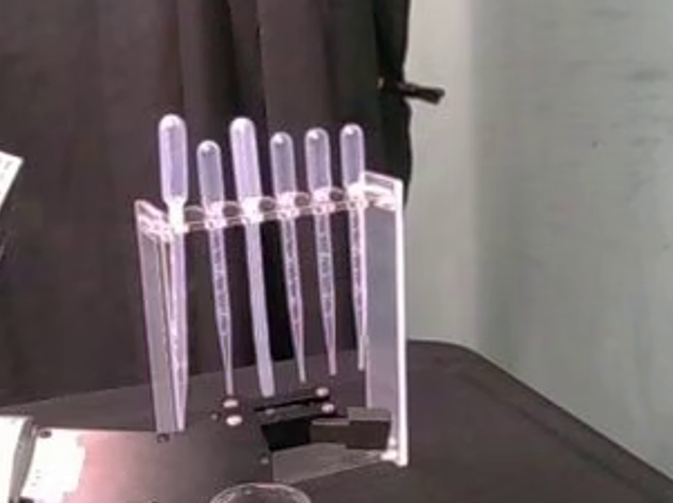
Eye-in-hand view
Seen from the camera, point column 609, row 293 lies at a depth of 1087 millimetres.
Point column 175, row 345 and point column 423, row 57 are 1005 millimetres apart.
The estimated distance from point column 609, row 293 to point column 30, row 88 is 765 millimetres.
The distance separating point column 430, row 211 and point column 419, row 323 is roughly 217 millimetres.
As for point column 36, row 325 and point column 175, row 345, the farther away is point column 36, row 325.
Point column 419, row 323 sits 1590 millimetres from the camera.
The scene depth at point column 423, row 57 is 1440 millimetres.
From where the picture was taken, point column 430, row 211 is about 1490 millimetres away.
